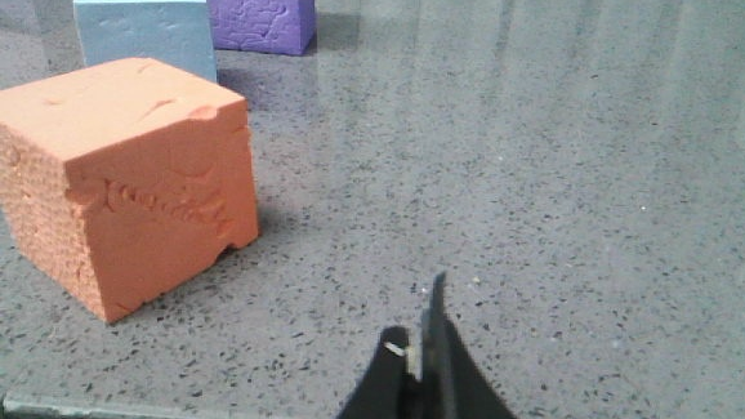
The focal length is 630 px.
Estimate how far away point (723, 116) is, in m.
0.371
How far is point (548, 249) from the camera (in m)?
0.251
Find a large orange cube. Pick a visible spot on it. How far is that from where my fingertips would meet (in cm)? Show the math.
Where the fingertips would meet: at (424, 373), depth ≈ 11.7 cm
Large orange cube: at (130, 181), depth ≈ 19.2 cm
Ahead = object depth - fingertip depth = 19.2 - 11.7 = 7.5 cm
Right of the fingertips ≈ -8.6 cm
Down from the fingertips ≈ -3.7 cm
Straight-line distance = sqrt(ahead^2 + right^2 + down^2) = sqrt(7.5^2 + (-8.6)^2 + (-3.7)^2) = 12.0 cm
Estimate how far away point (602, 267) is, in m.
0.243
